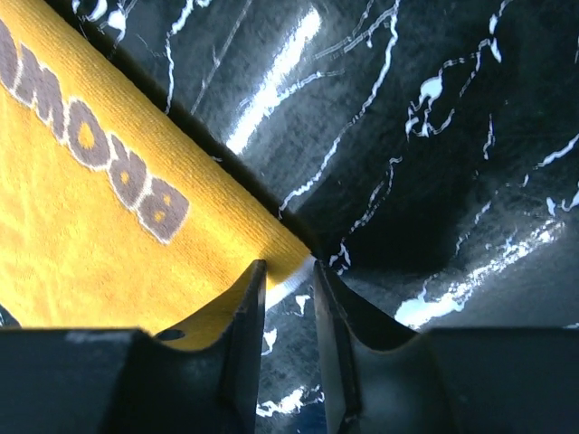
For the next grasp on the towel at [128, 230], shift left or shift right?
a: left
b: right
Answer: a
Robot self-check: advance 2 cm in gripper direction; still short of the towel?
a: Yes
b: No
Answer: a
